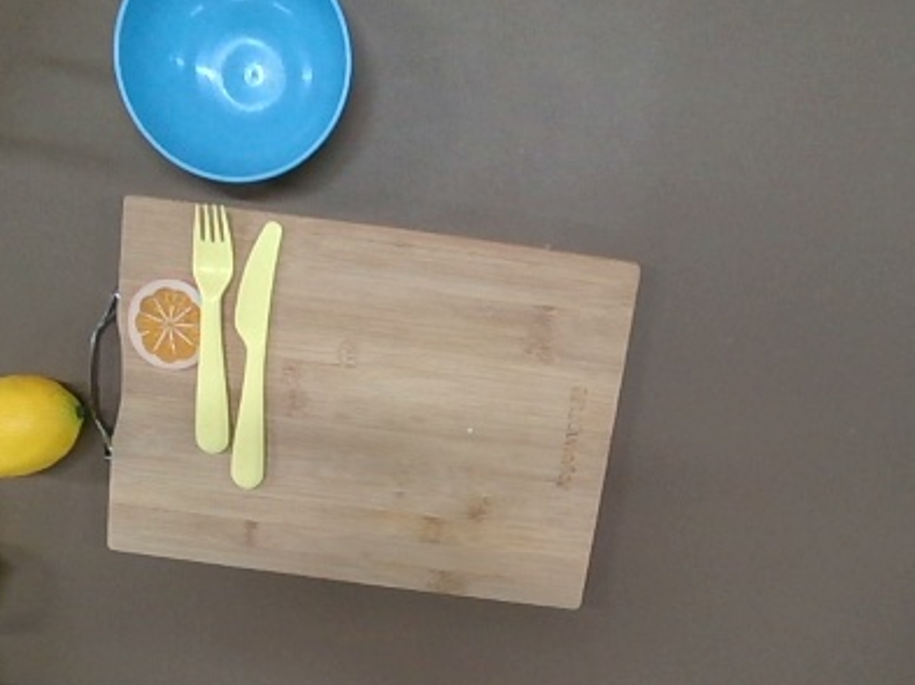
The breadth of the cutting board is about 326 millimeters.
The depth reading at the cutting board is 596 millimeters.
